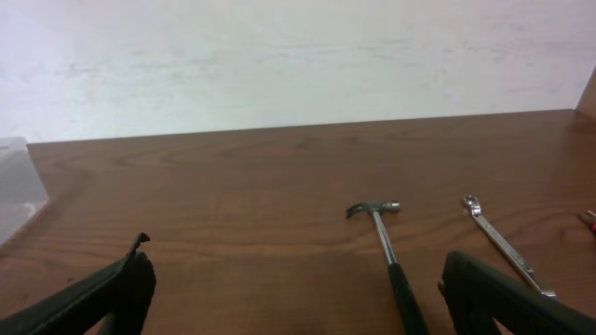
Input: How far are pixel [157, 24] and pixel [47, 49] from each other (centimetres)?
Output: 20.6
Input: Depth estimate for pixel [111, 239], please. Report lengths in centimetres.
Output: 35.9
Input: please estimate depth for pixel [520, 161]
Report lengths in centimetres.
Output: 44.9
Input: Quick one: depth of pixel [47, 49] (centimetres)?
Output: 51.8
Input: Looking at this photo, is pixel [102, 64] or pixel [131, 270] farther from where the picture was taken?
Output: pixel [102, 64]
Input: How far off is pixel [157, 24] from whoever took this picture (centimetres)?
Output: 49.8
